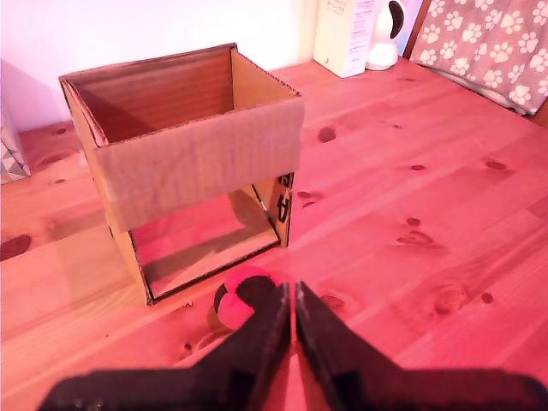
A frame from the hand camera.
For this image, is the footbag @ (241, 298) less than 30 in away from the camera?
A. No
B. Yes
Answer: B
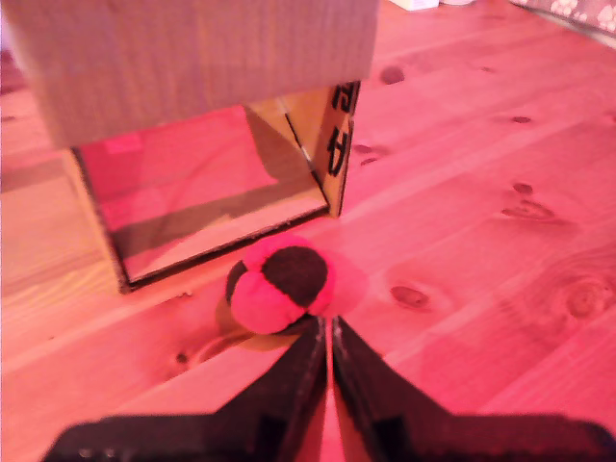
For this image, is the footbag @ (281, 283) less than 4.7 in away from the camera?
A. Yes
B. No
Answer: B
